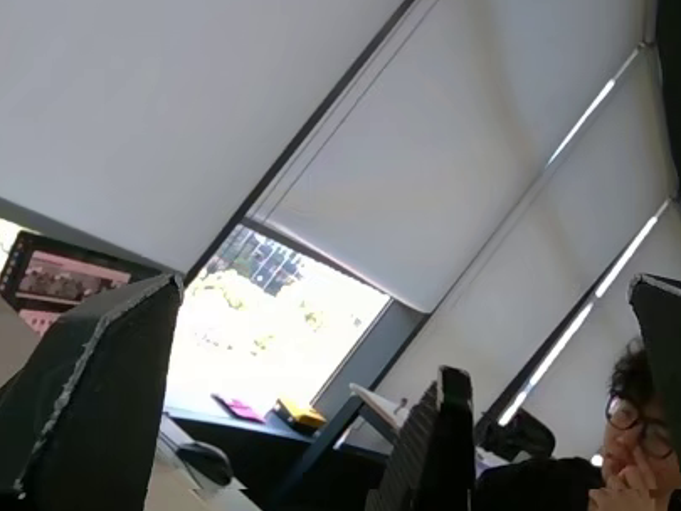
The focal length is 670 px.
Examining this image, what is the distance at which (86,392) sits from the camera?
69 millimetres

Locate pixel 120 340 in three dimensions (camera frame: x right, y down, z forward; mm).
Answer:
(-26, 10, 78)

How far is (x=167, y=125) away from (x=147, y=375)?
920 millimetres

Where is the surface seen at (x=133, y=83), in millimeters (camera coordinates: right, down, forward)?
(-274, -229, 885)

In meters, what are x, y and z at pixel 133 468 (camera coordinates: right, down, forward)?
(-0.026, 0.026, 0.083)

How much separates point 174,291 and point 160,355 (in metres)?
0.011

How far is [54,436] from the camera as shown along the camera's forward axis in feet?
0.210

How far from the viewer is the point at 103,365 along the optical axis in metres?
0.073

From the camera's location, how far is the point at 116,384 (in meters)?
0.077

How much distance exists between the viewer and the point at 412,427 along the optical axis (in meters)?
0.131

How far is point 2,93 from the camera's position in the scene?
2.495 feet

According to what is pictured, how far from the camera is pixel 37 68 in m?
0.781

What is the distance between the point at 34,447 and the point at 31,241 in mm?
855

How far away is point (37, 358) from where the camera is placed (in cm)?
7.2

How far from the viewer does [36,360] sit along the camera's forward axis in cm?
7.2
